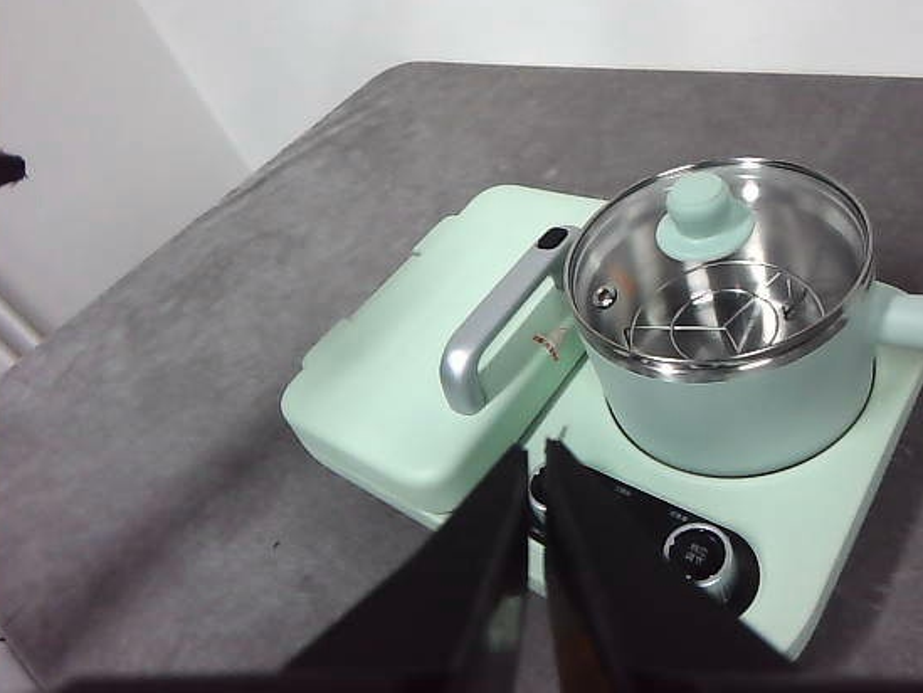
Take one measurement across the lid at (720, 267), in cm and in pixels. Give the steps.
Physical span ≈ 15.2 cm
Endpoints: (572, 303), (870, 231)
Span in the image = √((870 - 572)² + (303 - 231)²) = 307 px
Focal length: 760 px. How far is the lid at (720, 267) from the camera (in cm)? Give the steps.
Depth = focal length × physical span / span in the image = 760 × 15.2 / 307 = 37.6 cm
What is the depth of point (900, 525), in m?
0.409
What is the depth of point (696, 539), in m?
0.361
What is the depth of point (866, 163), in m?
0.634
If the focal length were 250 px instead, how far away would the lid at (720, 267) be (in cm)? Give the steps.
Depth = focal length × physical span / span in the image = 250 × 15.2 / 307 = 12.4 cm
